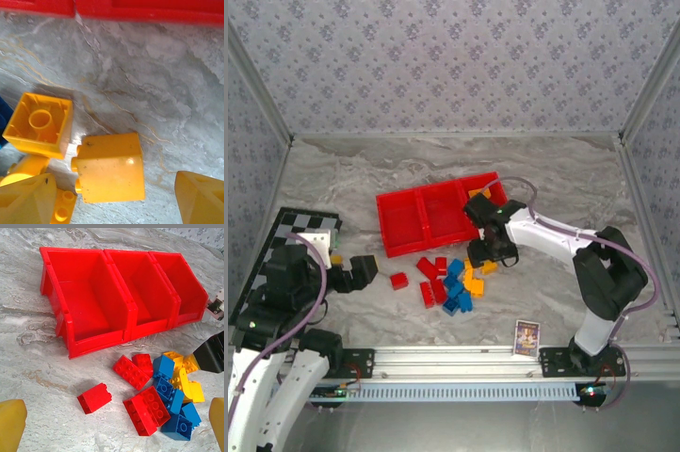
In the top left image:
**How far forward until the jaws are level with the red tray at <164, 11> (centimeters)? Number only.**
1.8

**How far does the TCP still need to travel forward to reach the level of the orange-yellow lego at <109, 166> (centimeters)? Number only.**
1.2

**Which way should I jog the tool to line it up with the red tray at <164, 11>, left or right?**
right

